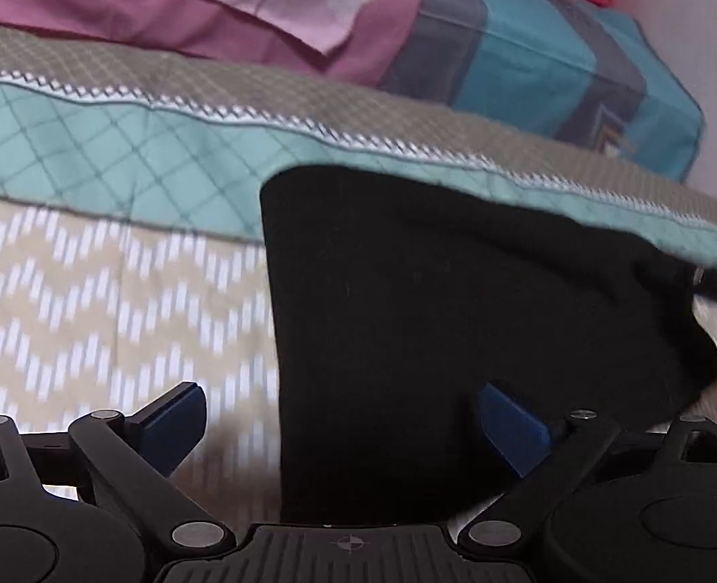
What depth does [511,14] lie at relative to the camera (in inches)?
30.36

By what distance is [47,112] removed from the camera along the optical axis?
9.98 inches

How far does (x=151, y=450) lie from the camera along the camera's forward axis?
110mm

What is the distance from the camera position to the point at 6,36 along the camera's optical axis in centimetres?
28.3

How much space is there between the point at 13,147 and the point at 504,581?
1.000 feet

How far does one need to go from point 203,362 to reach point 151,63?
9.14 inches

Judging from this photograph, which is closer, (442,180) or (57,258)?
(57,258)

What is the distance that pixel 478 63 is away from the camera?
78.8 cm

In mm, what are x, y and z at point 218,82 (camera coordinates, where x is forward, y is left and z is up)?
(322, 98, 146)

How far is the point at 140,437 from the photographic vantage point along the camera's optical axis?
0.106m

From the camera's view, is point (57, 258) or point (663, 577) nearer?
point (663, 577)

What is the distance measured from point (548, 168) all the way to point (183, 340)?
341 mm

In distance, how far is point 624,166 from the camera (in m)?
0.492

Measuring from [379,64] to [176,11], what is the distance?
0.340 metres

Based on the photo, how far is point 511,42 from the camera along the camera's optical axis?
0.765m

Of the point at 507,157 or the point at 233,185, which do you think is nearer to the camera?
the point at 233,185

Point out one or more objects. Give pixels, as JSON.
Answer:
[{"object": "black soft-fabric pants", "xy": [428, 320]}]

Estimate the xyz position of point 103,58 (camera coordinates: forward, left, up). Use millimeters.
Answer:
(296, 181, 162)
